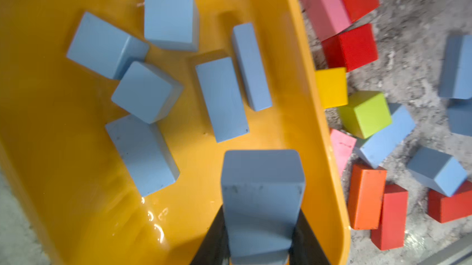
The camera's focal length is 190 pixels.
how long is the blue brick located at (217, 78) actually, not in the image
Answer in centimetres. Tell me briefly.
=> A ruler laid along the blue brick located at (217, 78) would read about 5.8cm.
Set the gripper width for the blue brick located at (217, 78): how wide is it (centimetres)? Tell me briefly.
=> The blue brick located at (217, 78) is approximately 2.8cm in width.
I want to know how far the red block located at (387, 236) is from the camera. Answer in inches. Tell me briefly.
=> The depth of the red block located at (387, 236) is 7.6in.
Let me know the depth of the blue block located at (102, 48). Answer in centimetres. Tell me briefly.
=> From the lens, the blue block located at (102, 48) is about 11.6cm away.
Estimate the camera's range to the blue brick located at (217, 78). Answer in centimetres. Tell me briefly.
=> The distance from the camera to the blue brick located at (217, 78) is 14.3cm.
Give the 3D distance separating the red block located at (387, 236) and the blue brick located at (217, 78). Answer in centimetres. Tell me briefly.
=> Straight-line distance, the red block located at (387, 236) to the blue brick located at (217, 78): 22.7cm.
